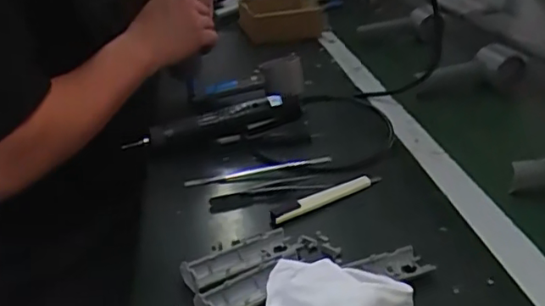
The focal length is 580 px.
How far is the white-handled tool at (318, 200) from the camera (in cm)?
58.5
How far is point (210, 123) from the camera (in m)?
0.718
